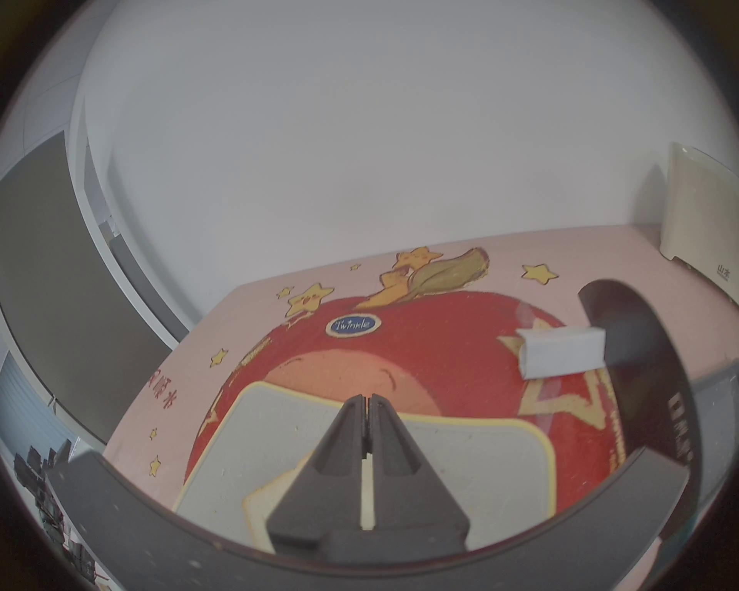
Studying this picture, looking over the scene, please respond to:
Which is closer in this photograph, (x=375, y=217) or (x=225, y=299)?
(x=375, y=217)

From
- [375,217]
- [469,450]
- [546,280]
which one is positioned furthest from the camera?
[375,217]

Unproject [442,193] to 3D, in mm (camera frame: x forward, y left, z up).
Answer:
(258, -106, 146)

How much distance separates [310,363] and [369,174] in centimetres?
26.6

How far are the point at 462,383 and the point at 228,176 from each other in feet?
1.639

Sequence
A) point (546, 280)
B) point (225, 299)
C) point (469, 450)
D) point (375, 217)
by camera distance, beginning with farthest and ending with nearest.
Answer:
point (225, 299) → point (375, 217) → point (546, 280) → point (469, 450)

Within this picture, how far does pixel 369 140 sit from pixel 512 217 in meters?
0.236

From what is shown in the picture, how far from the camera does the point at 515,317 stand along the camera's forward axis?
0.490 feet

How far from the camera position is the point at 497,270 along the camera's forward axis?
207 millimetres

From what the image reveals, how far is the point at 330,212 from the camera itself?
12.64 inches

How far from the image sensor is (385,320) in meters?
0.206

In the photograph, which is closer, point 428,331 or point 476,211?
point 428,331

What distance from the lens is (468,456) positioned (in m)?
0.085

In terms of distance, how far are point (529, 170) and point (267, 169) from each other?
1.361ft

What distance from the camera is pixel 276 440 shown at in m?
0.126

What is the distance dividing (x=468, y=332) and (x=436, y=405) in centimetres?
6.9

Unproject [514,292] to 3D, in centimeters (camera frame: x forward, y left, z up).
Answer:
(17.2, -14.5, 0.3)

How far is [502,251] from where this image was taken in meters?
0.234

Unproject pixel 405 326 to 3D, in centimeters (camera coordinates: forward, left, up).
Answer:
(18.9, -3.5, -3.0)

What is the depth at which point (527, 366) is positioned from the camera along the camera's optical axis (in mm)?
104

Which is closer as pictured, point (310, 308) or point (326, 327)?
point (326, 327)

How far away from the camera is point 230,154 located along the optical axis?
285 mm

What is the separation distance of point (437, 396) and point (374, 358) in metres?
0.063
